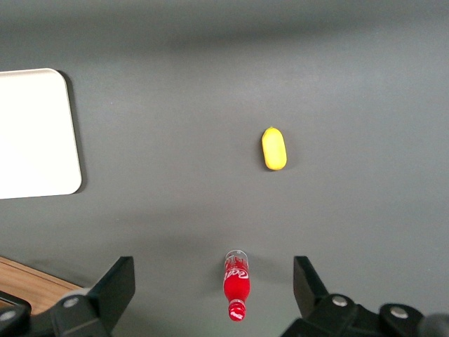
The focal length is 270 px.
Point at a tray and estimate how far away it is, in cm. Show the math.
Pixel: (36, 133)
Edge pixels: (34, 69), (42, 195)
Size in pixels = sqrt((42 - 34)**2 + (195 - 69)**2) = 126 px
Actual size ~ 26.8 cm
Distance = focal length * actual size / size in pixels = 270 * 26.8 / 126 = 57.4 cm
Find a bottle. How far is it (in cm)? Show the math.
Pixel: (237, 285)
Edge pixels: (223, 285), (250, 285)
Size in pixels = 250 - 223 = 27 px
Actual size ~ 5.2 cm
Distance = focal length * actual size / size in pixels = 270 * 5.2 / 27 = 52.0 cm
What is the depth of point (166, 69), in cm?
55.4
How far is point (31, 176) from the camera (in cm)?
58.8
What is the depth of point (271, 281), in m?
0.635
